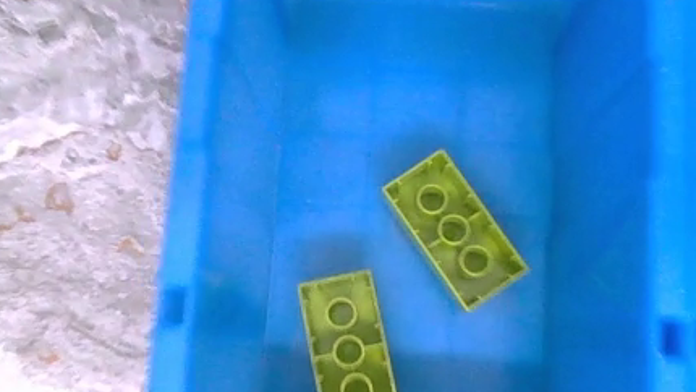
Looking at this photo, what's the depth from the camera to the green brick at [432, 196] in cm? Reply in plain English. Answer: Estimated at 27.8 centimeters.
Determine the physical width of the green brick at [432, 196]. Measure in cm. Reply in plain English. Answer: Roughly 3.1 centimeters.
